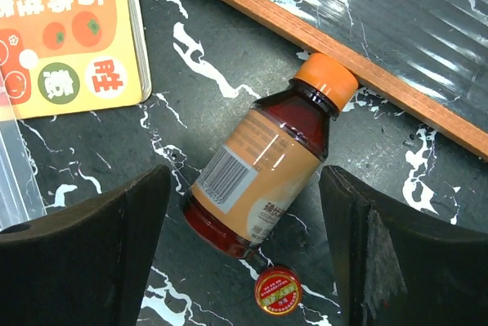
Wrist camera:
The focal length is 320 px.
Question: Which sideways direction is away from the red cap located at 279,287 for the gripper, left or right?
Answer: left

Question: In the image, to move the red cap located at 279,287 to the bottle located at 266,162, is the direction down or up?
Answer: up

